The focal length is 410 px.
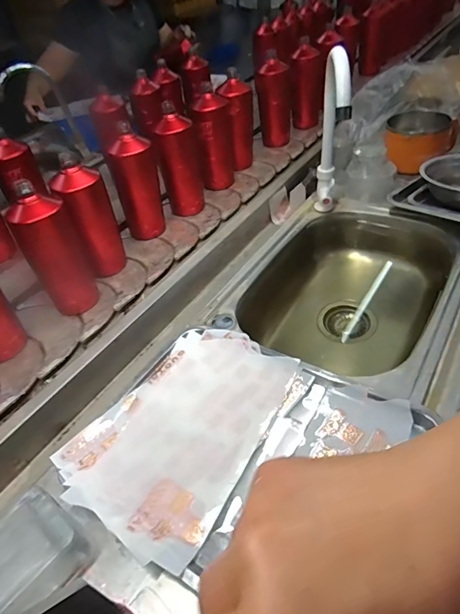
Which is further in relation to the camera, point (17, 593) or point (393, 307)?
point (393, 307)

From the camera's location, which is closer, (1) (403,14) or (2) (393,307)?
(2) (393,307)

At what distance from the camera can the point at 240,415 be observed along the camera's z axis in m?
0.514

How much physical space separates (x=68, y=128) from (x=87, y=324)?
82.6 cm

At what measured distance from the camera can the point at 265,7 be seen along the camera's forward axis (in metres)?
2.072

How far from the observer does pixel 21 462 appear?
0.535 meters

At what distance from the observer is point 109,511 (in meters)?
0.433

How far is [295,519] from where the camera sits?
0.144 meters

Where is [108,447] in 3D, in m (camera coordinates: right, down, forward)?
(-0.150, 0.174, 0.504)

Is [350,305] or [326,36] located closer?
[350,305]

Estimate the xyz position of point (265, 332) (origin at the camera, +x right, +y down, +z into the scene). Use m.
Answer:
(0.064, 0.046, 0.740)

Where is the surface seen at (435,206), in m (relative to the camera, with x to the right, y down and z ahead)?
(0.381, -0.186, 0.757)

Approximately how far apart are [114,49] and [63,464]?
174.6cm

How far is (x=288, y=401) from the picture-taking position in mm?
516

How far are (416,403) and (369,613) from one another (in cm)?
39.8

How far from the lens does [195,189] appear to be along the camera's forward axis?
2.809 ft

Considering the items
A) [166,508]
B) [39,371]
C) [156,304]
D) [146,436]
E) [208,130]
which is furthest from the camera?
[208,130]

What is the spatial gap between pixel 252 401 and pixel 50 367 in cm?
29.7

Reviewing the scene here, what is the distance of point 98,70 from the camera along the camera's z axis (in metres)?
1.721

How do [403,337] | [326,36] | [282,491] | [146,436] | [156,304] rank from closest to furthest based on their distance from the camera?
[282,491], [146,436], [156,304], [403,337], [326,36]

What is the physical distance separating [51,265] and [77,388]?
19.3 centimetres

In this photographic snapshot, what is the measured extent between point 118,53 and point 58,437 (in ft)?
5.478

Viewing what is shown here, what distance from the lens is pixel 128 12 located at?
168.9cm
